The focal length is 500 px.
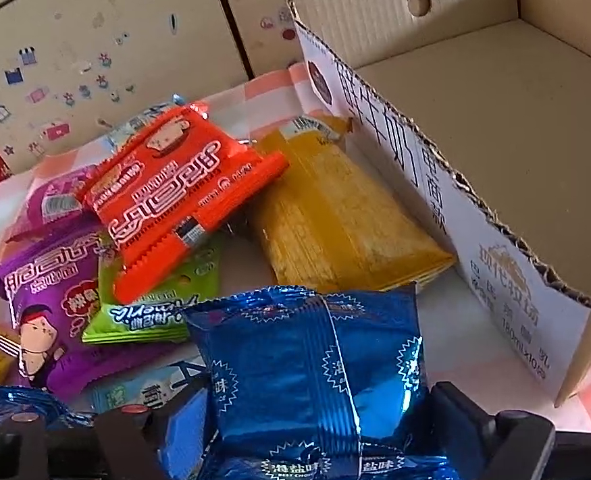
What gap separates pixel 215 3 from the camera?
1.238ft

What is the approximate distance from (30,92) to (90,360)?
0.302 m

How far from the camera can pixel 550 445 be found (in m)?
0.075

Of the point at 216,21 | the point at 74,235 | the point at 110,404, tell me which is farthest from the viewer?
the point at 216,21

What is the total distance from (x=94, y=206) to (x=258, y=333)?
0.160 meters

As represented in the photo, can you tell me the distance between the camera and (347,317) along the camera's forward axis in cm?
13.0

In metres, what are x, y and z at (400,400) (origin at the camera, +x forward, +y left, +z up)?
(0.120, -0.026, -0.040)

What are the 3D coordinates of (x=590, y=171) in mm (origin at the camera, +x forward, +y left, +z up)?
(229, -153, 38)

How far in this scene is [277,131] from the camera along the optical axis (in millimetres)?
259

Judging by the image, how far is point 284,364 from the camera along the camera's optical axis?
12.5cm

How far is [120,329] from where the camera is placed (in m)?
0.210

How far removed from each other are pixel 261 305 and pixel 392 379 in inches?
1.59

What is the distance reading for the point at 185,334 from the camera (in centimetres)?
21.9

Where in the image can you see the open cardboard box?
[574,282]

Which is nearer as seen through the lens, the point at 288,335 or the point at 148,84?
the point at 288,335

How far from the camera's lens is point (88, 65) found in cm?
39.4

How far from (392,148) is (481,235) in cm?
7.7

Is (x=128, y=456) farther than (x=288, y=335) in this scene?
No
